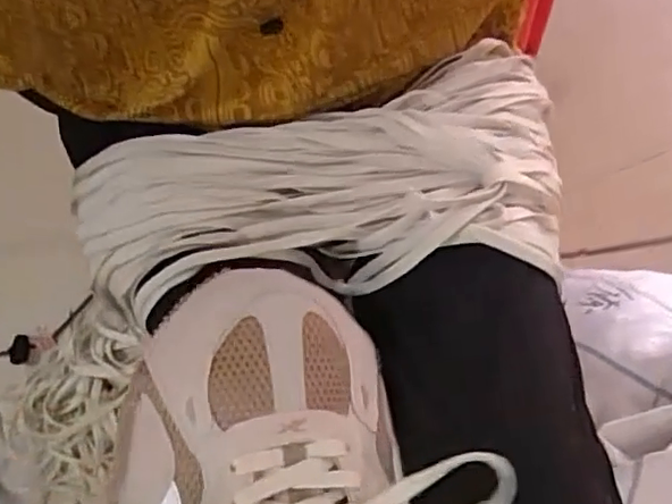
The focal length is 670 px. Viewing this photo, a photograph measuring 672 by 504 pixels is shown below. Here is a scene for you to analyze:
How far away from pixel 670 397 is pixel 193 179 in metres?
0.47

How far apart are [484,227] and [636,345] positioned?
35.0 cm

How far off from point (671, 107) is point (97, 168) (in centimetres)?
72.5

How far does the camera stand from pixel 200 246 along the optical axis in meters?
0.39

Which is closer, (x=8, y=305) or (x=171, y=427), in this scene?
(x=171, y=427)

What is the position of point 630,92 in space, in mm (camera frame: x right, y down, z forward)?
(385, -208, 880)

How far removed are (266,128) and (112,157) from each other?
0.319ft

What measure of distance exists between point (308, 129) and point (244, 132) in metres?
0.04

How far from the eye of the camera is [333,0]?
317 mm

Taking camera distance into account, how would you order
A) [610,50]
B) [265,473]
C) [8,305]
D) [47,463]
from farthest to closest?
[610,50] > [8,305] > [47,463] > [265,473]

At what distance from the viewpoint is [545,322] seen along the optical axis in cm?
37.0

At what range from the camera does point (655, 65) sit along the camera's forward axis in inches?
34.09

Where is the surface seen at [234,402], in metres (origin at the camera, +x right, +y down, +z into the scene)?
(-0.047, 0.070, 0.312)

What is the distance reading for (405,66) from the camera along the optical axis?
40.5 cm

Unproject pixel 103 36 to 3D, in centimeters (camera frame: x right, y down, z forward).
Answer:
(-12.1, -11.2, 35.0)

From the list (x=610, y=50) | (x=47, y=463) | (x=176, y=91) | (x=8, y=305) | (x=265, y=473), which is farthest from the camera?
(x=610, y=50)

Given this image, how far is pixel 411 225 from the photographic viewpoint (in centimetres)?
37.9

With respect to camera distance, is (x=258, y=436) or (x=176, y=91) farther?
(x=176, y=91)

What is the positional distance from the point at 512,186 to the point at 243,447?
202 millimetres

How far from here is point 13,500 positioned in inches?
27.65

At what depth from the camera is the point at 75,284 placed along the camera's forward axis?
0.82 meters

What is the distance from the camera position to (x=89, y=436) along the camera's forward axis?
70.5 cm
